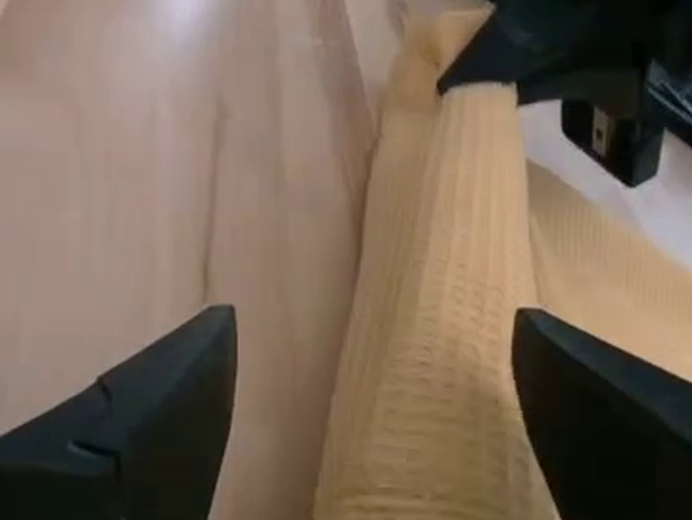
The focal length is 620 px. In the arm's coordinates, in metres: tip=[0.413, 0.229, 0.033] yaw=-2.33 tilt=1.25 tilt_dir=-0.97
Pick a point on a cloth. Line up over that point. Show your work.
Cloth: pixel (432, 442)
Where the gripper would land: (257, 436)
Error right in the picture ≈ 0.017 m
Error up in the picture ≈ -0.014 m
Picture right, in the arm's axes = (cos(yaw), sin(yaw)) = (cos(-2.33), sin(-2.33)) = (-0.688, -0.725)
Picture up, in the arm's axes = (-sin(yaw), cos(yaw)) = (0.725, -0.688)
Move = error right × picture right + error up × picture up = 0.017 × (-0.688, -0.725) + (-0.014) × (0.725, -0.688) = (-0.022, -0.003) m
Goal = tip + move = (0.413, 0.229) + (-0.022, -0.003) = (0.391, 0.226) m
Distance to move = √((-0.022)² + (-0.003)²) = 0.022 m
Already lined up (within 0.02 m)? 0.022 ≥ 0.02, so no
